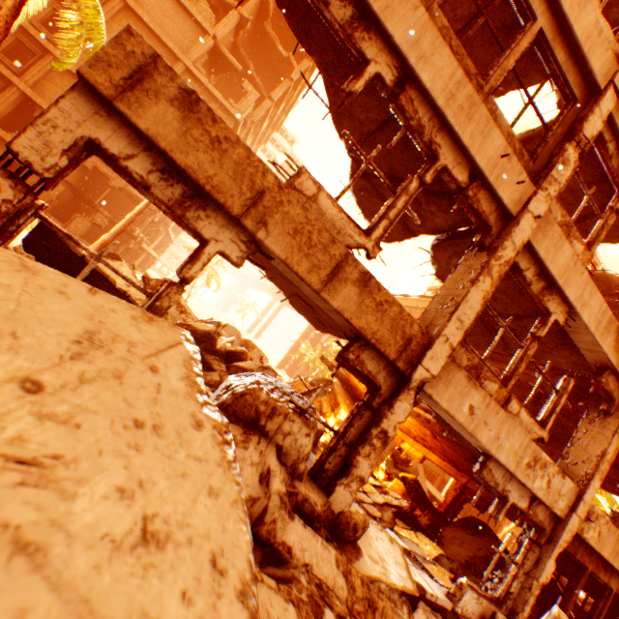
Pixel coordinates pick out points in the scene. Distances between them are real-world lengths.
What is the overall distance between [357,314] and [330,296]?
0.45 meters

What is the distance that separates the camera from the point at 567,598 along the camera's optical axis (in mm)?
6562

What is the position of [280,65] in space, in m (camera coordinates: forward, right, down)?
(29.97, -2.86, -23.65)

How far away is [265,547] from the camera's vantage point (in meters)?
3.03

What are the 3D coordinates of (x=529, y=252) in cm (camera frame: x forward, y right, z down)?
(514, 366, -94)

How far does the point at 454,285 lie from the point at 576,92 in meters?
4.09

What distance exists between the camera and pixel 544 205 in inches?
194

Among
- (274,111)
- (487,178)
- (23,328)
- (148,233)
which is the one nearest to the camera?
(23,328)

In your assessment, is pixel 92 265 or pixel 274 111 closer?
pixel 92 265

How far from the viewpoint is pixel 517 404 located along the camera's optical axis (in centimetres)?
535

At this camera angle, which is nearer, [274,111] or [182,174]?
[182,174]

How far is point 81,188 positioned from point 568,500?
31.5m

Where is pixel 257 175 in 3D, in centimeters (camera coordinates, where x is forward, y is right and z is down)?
(335, -56, -145)

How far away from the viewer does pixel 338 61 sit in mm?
4875

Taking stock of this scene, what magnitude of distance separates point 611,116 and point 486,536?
11.4 meters

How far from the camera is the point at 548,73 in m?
5.12

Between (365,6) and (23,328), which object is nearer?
(23,328)

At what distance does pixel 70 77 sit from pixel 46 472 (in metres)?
29.6

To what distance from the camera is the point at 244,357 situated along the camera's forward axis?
29.6ft

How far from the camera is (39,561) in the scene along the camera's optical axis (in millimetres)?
1000

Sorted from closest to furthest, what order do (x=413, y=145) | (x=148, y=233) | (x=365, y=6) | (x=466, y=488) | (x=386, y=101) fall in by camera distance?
1. (x=365, y=6)
2. (x=386, y=101)
3. (x=413, y=145)
4. (x=466, y=488)
5. (x=148, y=233)

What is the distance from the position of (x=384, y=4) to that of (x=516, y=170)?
2939mm

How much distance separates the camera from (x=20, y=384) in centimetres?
138
